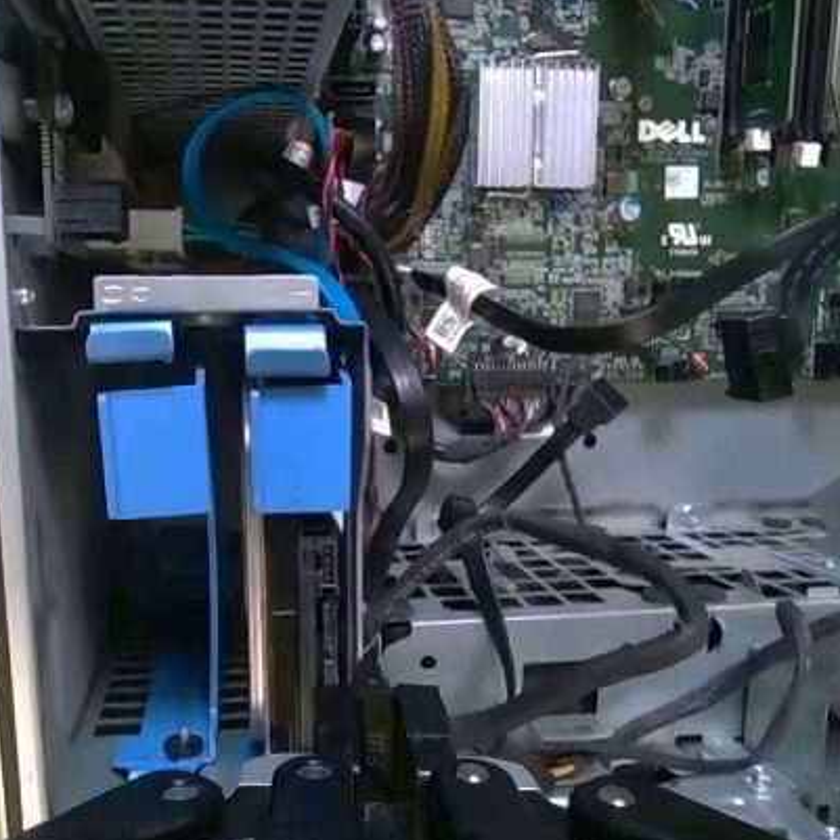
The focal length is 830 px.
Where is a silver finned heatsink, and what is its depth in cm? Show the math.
Location: (541, 101)
Edges: (538, 59), (538, 187)
Size in pixels = 187 - 59 = 128 px
Actual size: about 4.3 cm
Distance from the camera = focal length * actual size / size in pixels = 830 * 4.3 / 128 = 27.9 cm
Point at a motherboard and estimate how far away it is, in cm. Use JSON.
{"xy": [717, 149], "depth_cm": 30.5}
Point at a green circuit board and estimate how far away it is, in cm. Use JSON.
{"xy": [560, 252], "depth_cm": 30.6}
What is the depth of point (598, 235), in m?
0.306
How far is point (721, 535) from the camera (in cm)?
32.8
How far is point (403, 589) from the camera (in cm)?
24.3
